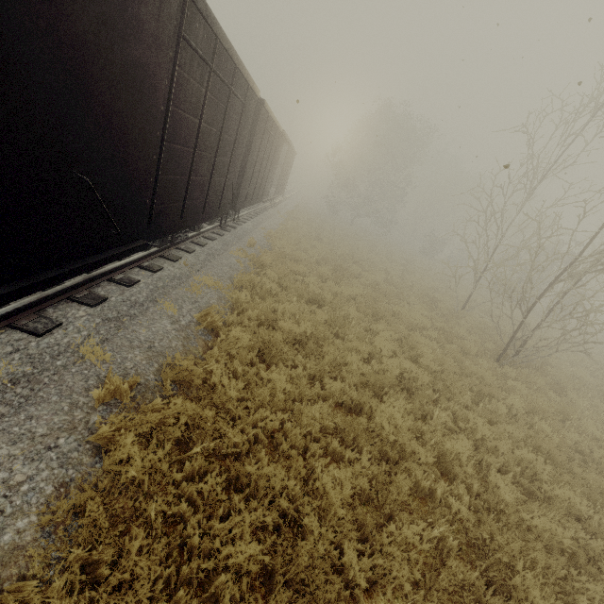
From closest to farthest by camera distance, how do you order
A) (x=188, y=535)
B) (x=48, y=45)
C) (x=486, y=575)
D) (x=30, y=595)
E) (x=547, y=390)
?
(x=30, y=595) → (x=48, y=45) → (x=188, y=535) → (x=486, y=575) → (x=547, y=390)

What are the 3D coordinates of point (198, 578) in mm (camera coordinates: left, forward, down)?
(1003, 2930, 2678)

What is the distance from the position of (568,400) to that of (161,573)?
39.9 ft

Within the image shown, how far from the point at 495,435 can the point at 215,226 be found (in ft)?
36.7

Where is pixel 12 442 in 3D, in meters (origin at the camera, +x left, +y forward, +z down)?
(2.82, 2.94, 1.36)

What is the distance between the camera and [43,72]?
247 cm

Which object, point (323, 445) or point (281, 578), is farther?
point (323, 445)

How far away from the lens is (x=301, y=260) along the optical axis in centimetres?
1442

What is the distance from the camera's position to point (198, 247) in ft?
31.4

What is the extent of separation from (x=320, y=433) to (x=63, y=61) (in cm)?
529

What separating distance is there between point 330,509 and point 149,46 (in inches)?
232

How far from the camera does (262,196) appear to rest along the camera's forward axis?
52.9 ft

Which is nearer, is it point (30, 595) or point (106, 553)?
point (30, 595)

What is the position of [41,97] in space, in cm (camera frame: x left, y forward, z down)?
(217, 252, -171)

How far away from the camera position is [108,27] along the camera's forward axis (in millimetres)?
2928

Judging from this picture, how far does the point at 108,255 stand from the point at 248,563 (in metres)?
3.97

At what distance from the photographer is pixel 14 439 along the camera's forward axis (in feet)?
9.75

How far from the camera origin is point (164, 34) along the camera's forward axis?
12.4 ft

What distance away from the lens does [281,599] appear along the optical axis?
2740 millimetres

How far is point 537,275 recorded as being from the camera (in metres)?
24.5

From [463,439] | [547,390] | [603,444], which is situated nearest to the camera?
[463,439]

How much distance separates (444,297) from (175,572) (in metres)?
16.9

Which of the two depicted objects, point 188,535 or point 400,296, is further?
point 400,296
